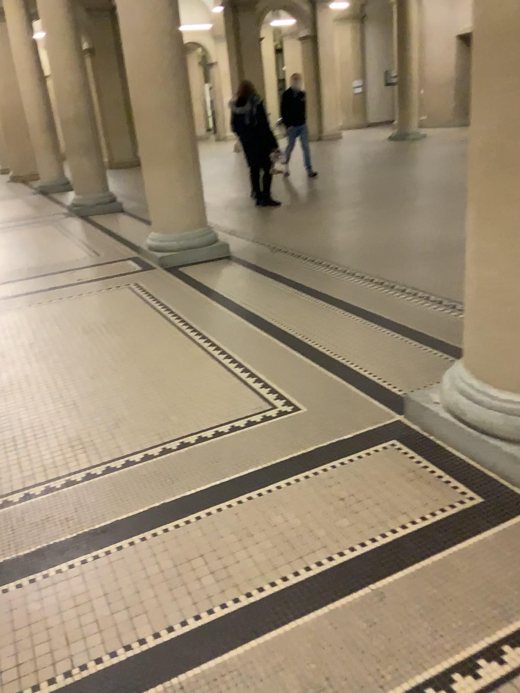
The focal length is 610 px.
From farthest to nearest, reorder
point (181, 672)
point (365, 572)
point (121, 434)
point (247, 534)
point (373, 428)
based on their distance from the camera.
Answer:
point (121, 434) → point (373, 428) → point (247, 534) → point (365, 572) → point (181, 672)

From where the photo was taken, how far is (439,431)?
2430 mm

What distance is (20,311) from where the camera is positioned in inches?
186

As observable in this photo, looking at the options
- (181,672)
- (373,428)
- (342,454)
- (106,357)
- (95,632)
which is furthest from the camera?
(106,357)

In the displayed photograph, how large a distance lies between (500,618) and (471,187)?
1.31 metres

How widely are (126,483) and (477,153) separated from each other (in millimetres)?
1744

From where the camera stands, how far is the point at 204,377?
3.27 m

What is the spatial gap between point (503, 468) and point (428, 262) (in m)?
2.93

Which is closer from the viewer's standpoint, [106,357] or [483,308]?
[483,308]

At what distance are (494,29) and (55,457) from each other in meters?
2.29

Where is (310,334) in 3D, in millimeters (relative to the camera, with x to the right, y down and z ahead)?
(307, -76, 3682)

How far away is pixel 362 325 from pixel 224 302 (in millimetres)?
1130

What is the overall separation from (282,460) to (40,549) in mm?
936

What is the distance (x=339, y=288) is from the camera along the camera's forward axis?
14.7ft

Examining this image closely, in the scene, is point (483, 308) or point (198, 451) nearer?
point (483, 308)

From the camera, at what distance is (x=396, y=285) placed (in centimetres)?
442

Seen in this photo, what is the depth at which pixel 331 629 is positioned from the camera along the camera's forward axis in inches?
64.6

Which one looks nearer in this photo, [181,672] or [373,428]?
[181,672]

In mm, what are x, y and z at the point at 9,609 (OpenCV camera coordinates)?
(-743, 780, 1816)

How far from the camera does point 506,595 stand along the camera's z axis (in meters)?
1.69

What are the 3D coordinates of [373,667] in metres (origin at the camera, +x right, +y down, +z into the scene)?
(0.28, 0.79, 1.52)

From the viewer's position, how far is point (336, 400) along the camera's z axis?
2.86 metres

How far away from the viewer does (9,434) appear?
2.86m
